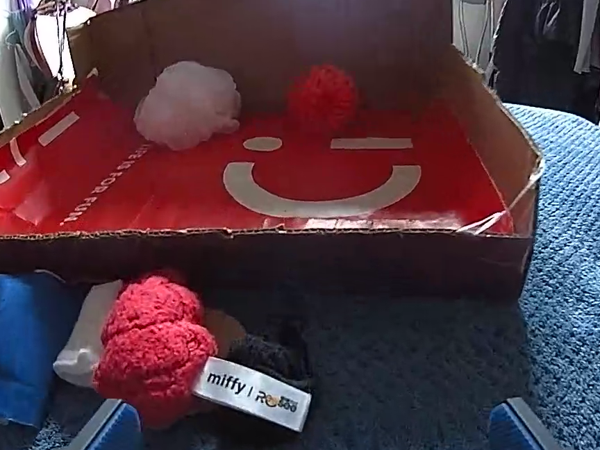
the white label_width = 1.3 cm
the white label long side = 3.5 cm
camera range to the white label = 12.3 cm
